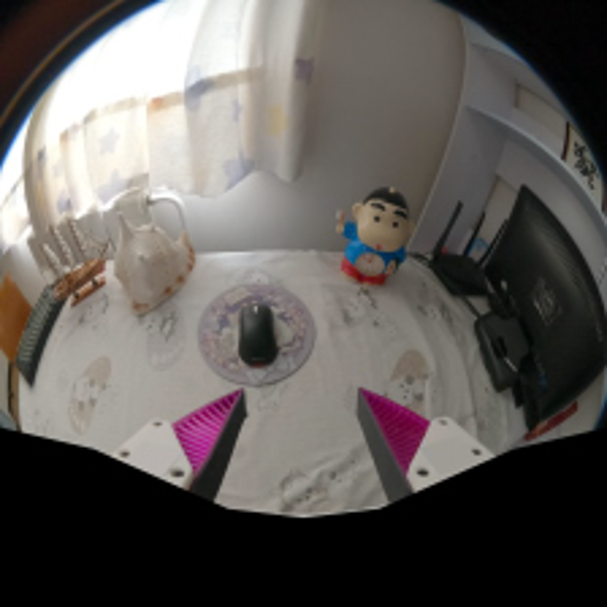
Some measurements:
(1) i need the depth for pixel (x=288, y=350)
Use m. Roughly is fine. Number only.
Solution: 0.42
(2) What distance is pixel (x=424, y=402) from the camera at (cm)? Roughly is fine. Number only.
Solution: 38
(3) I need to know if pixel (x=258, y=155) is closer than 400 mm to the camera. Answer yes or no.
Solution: No.
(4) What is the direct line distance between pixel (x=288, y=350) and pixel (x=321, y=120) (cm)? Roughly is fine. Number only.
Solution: 62
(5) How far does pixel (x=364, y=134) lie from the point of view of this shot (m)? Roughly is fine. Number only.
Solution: 0.56
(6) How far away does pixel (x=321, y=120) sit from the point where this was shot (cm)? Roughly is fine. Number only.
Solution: 53
